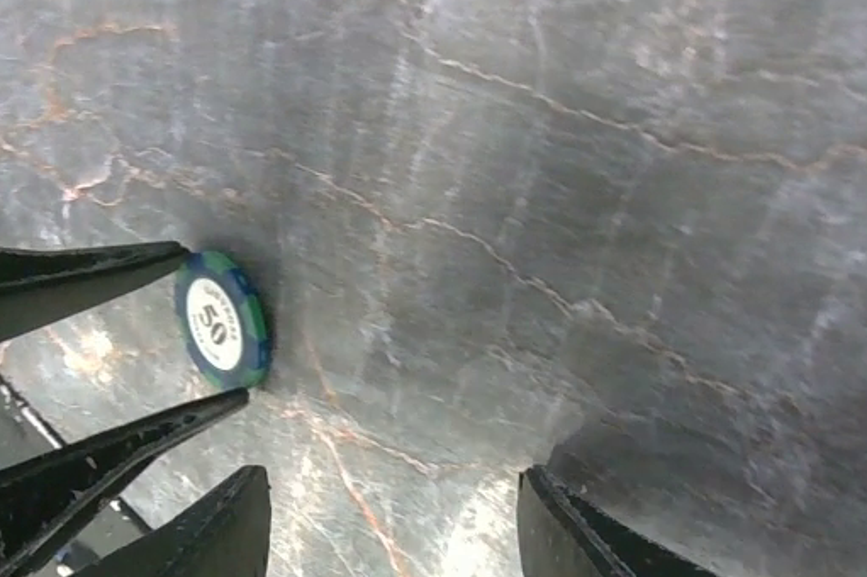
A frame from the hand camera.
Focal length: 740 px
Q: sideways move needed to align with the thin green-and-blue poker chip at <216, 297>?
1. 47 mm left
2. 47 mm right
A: 1
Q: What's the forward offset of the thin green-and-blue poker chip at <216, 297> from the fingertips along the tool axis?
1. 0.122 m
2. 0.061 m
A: 2
